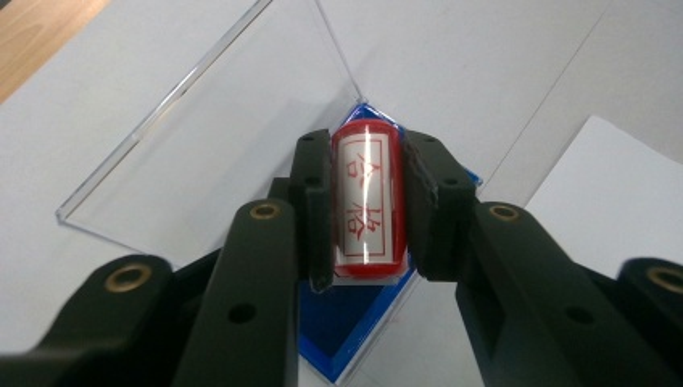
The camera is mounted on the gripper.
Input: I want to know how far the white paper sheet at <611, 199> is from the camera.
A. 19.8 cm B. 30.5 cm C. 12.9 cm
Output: A
